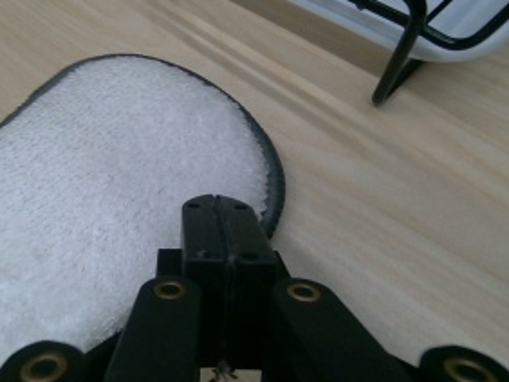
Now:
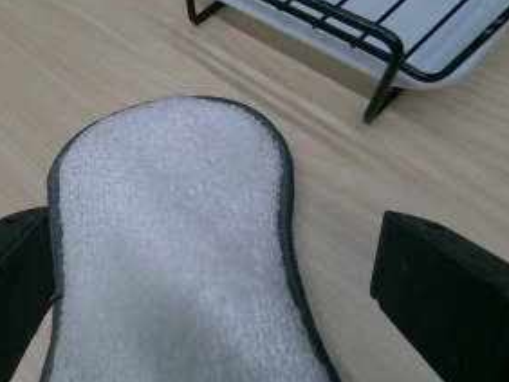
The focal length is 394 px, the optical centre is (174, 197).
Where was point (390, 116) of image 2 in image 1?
[405, 97]
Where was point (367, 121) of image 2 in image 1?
[376, 103]
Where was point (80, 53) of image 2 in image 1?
[43, 26]
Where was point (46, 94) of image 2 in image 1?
[1, 74]
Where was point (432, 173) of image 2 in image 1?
[456, 167]
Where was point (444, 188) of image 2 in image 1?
[472, 184]
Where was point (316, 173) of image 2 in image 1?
[315, 166]
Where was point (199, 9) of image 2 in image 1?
out of view
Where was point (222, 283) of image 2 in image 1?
hidden
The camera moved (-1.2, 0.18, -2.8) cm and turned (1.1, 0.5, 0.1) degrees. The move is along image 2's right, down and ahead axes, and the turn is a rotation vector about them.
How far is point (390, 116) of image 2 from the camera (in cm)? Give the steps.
Match in image 1: (405, 97)
Lens distortion: small
With the camera's turn undone = (405, 97) rotated by (-1.1, -0.5, -0.1) degrees = (399, 105)
Shift in y = 105 - 116 = -11 px
Pixels from centre = 105 - 197 = -92 px
Depth = (focal length * move down - pixels from centre * move ahead) / shift = (394 * 0.18 - (-92) * (-2.8)) / (-11) = (70.92 - 257.6) / (-11) = -186.68 / (-11) = 17.0 cm
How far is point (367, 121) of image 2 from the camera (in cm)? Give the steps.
Match in image 1: (376, 103)
Lens distortion: small
With the camera's turn undone = (376, 103) rotated by (-1.1, -0.5, -0.1) degrees = (371, 111)
Shift in y = 111 - 121 = -10 px
Pixels from centre = 111 - 197 = -86 px
Depth = (focal length * move down - pixels from centre * move ahead) / shift = (394 * 0.18 - (-86) * (-2.8)) / (-10) = (70.92 - 240.8) / (-10) = -169.88 / (-10) = 17.0 cm
